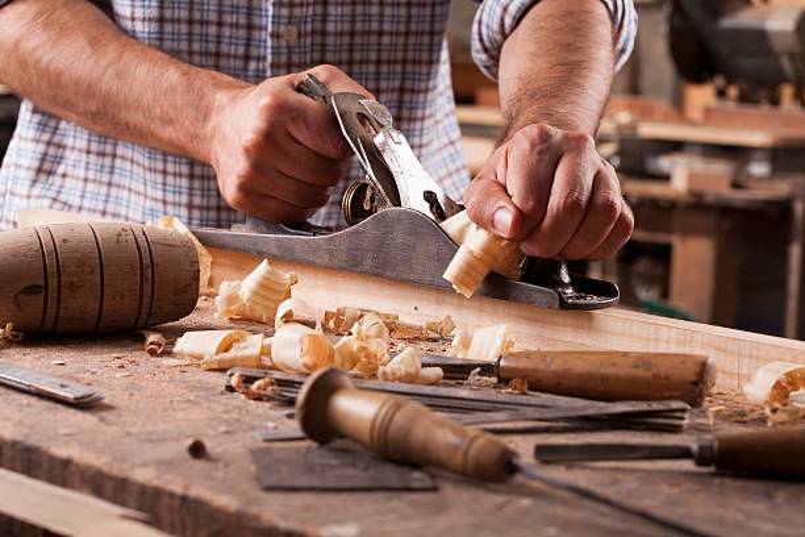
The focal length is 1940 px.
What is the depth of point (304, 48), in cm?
187.4
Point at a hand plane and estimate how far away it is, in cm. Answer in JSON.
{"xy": [399, 221], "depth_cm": 151.3}
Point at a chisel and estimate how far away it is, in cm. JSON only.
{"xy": [596, 374], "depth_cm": 123.8}
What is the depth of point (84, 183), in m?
1.944
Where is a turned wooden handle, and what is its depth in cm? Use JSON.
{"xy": [396, 429], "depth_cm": 109.3}
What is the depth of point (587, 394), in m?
1.244
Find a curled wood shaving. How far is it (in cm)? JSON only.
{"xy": [478, 254], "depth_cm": 142.8}
